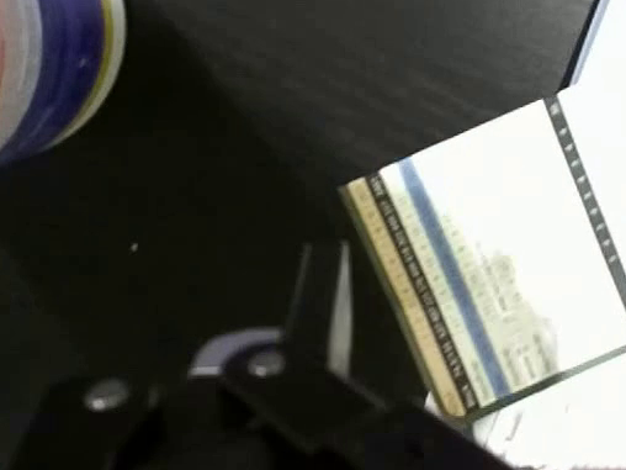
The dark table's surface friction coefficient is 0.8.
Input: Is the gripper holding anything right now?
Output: No, the gripper doesn't appear to be holding anything.
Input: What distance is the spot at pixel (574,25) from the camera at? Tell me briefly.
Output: Maybe 32.7 cm.
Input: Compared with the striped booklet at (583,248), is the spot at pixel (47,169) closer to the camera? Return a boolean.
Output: false
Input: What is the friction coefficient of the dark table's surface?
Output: 0.8
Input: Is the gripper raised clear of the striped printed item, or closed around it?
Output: The gripper is not closed around it; the item lies free beside the gripper.
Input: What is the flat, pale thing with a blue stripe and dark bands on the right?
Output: a printed booklet or card
